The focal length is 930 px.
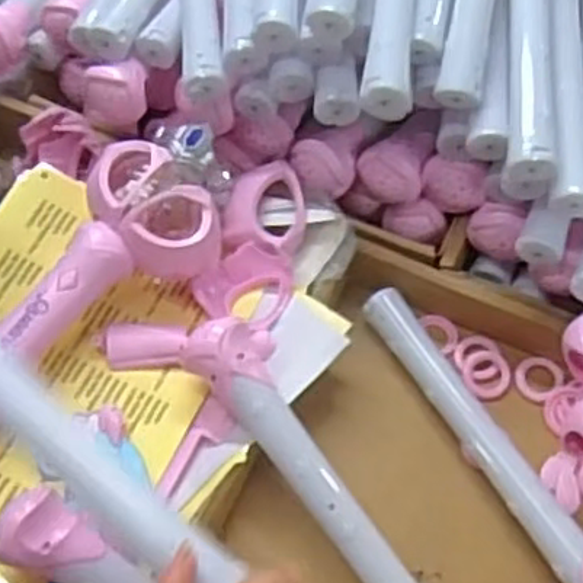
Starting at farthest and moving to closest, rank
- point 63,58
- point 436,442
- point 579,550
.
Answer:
1. point 63,58
2. point 436,442
3. point 579,550

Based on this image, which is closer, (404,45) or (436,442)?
(404,45)

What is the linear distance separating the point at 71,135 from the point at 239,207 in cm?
16.7

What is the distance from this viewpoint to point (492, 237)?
719mm

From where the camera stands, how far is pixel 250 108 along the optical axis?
28.03 inches

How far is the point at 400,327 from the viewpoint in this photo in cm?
72.6

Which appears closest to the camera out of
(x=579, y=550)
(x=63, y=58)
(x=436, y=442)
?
(x=579, y=550)

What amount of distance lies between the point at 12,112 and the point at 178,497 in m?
0.38

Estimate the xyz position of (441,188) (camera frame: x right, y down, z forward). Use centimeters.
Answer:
(11.7, -8.1, 72.4)

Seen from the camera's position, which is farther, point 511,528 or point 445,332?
point 445,332

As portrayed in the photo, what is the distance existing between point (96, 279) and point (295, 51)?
0.22m

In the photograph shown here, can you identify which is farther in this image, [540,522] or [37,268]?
[37,268]

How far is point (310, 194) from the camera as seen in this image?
29.00 inches

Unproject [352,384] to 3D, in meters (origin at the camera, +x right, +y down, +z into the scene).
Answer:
(0.048, 0.073, 0.730)

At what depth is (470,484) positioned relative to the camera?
685mm

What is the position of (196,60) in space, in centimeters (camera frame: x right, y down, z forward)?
(-7.0, -17.0, 67.6)

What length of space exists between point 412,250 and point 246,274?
0.13 m

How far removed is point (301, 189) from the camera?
2.393 feet

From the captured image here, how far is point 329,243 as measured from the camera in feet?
2.37

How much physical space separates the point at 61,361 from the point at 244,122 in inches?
9.40

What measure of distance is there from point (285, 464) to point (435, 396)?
0.461 feet

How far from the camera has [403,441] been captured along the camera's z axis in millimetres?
703

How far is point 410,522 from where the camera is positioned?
2.195 ft
